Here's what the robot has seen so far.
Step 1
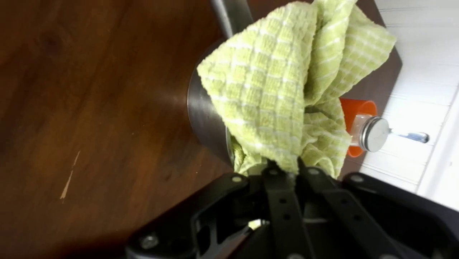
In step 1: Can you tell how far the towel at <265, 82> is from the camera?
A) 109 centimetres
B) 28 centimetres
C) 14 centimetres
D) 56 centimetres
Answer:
C)
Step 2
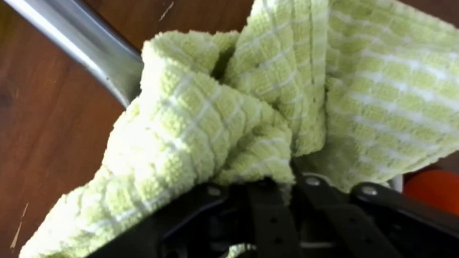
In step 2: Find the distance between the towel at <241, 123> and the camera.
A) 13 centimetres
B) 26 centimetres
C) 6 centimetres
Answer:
A)
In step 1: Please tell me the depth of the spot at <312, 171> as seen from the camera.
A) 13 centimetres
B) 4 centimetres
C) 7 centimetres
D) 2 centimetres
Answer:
A)
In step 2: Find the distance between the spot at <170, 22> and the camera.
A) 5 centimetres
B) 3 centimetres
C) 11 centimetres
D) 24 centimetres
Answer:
D)
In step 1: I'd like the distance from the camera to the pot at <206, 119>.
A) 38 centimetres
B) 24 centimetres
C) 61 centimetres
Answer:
B)
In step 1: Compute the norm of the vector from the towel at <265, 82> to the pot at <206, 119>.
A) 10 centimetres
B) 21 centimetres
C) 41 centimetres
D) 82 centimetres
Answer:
A)
